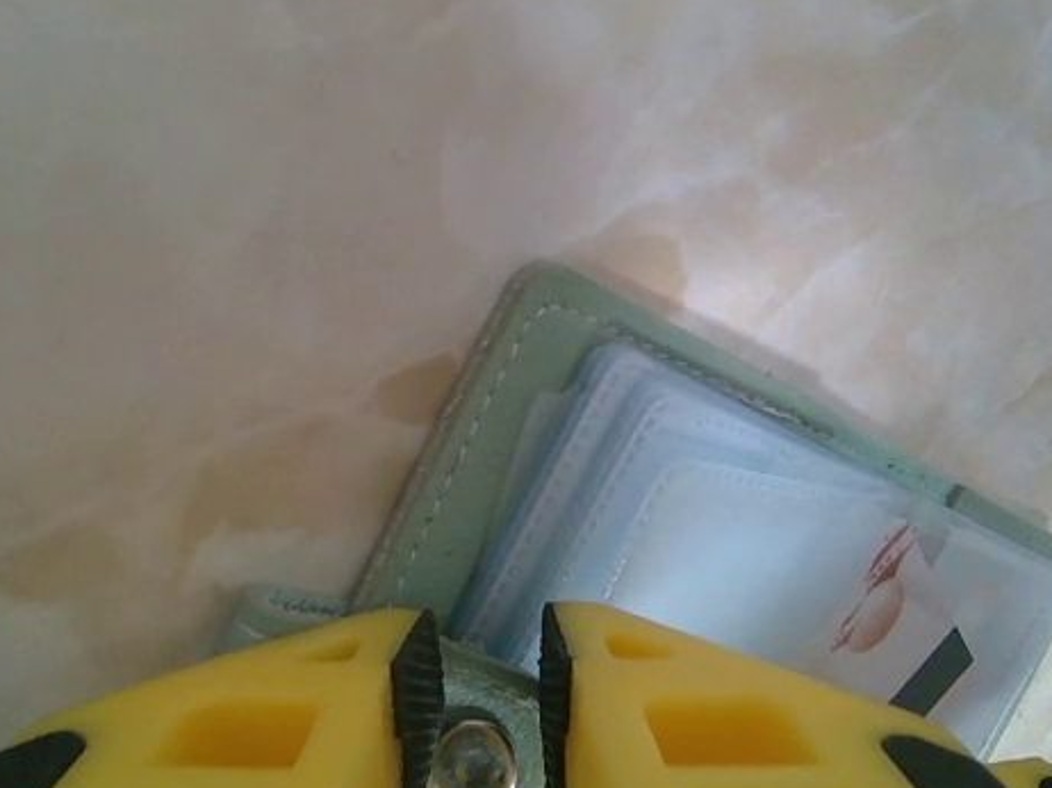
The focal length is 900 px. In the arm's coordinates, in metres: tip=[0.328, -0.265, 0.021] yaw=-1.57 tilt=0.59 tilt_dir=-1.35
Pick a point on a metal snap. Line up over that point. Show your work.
Metal snap: pixel (477, 764)
Spot straight below the gripper: (473, 635)
Offset right in the image ~ -0.002 m
Offset up in the image ~ -0.014 m
Image right, in the arm's axes = (cos(yaw), sin(yaw)) = (cos(-1.57), sin(-1.57)) = (0.001, -1.000)
Image up, in the arm's axes = (-sin(yaw), cos(yaw)) = (1.000, 0.001)
Move = offset right * image right + offset up * image up = -0.002 * (0.001, -1.000) + (-0.014) * (1.000, 0.001) = (-0.014, 0.002) m
Target = tip + move = (0.328, -0.265) + (-0.014, 0.002) = (0.314, -0.263) m
Distance to move = sqrt((-0.014)**2 + 0.002**2) = 0.014 m
Lined up already (within 0.02 m)? 0.014 < 0.02, so yes
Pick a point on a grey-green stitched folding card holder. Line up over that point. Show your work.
Grey-green stitched folding card holder: pixel (522, 376)
Spot straight below the gripper: (473, 635)
Offset right in the image ~ 0.008 m
Offset up in the image ~ 0.027 m
Image right, in the arm's axes = (cos(yaw), sin(yaw)) = (cos(-1.57), sin(-1.57)) = (0.001, -1.000)
Image up, in the arm's axes = (-sin(yaw), cos(yaw)) = (1.000, 0.001)
Move = offset right * image right + offset up * image up = 0.008 * (0.001, -1.000) + 0.027 * (1.000, 0.001) = (0.027, -0.008) m
Target = tip + move = (0.328, -0.265) + (0.027, -0.008) = (0.355, -0.273) m
Distance to move = sqrt(0.027**2 + (-0.008)**2) = 0.028 m
Lined up already (within 0.02 m)? 0.028 >= 0.02, so no
